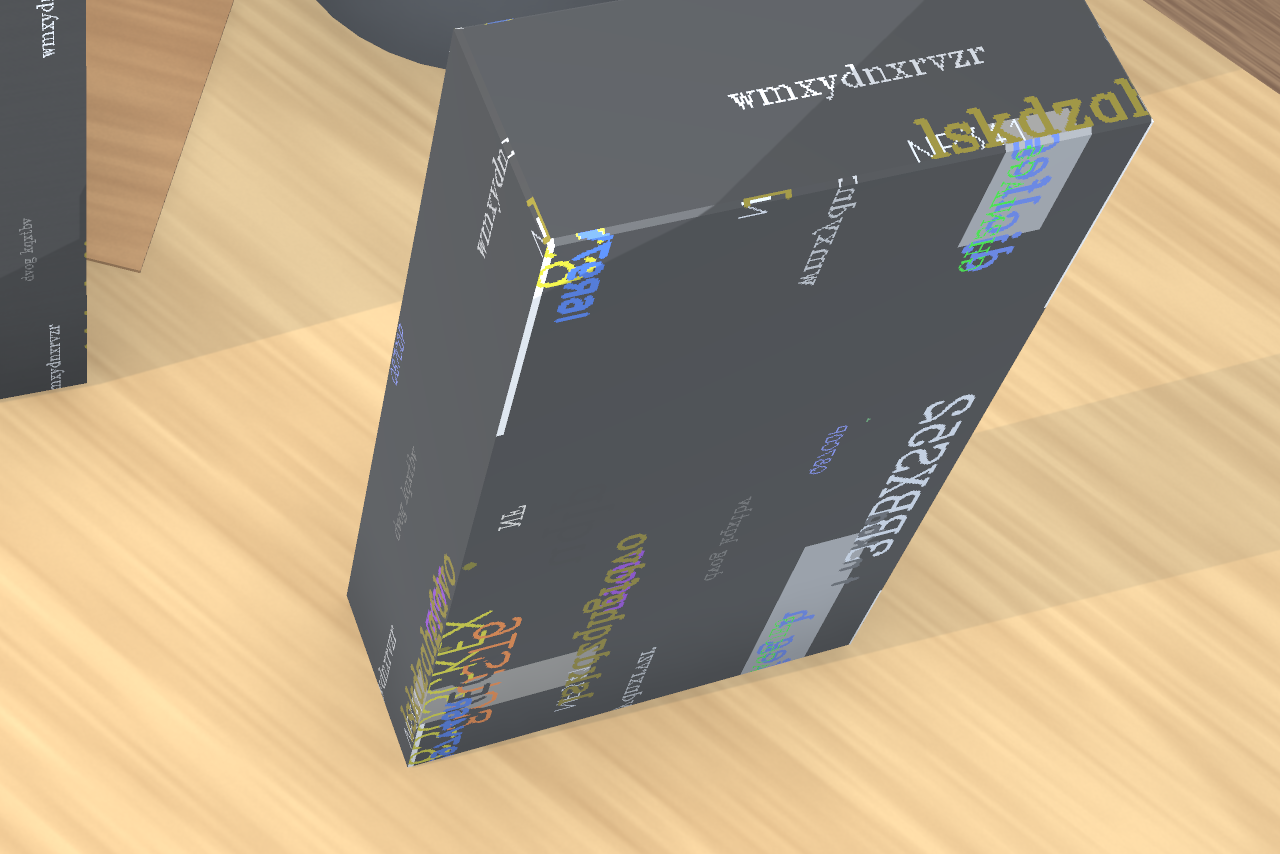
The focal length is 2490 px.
Give the 3D distance separating the spot at (x=47, y=306) and the box located at (x=706, y=333). [cm]
16.4 cm
How far off is the box located at (x=706, y=333) from whoever took this picture in cm?
36.6 cm
how about the spot at (x=437, y=667), is it farther than 30 cm from the camera
(yes/no)
yes
Report the point-to-point distance between the spot at (x=1076, y=43) and the spot at (x=802, y=235). [cm]
5.2 cm
how far away is the spot at (x=802, y=235) from the camera in this shot
[cm]
35.1 cm
Who's farther from the camera here, the spot at (x=47, y=306) or the spot at (x=834, y=124)?
the spot at (x=47, y=306)
how far between the spot at (x=834, y=124) and the spot at (x=73, y=358)
[cm]
20.3 cm
Find the distance between the spot at (x=73, y=358) and the camera. [cm]
49.3 cm
